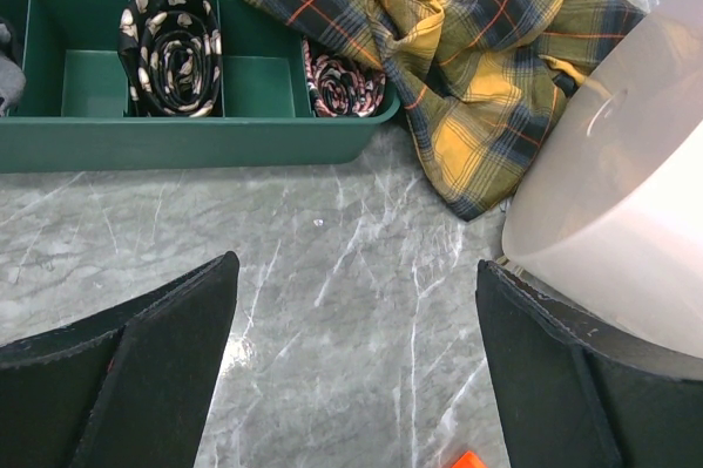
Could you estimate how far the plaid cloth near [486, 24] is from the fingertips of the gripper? approx. 27.2cm
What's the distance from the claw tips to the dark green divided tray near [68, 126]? approx. 21.9cm
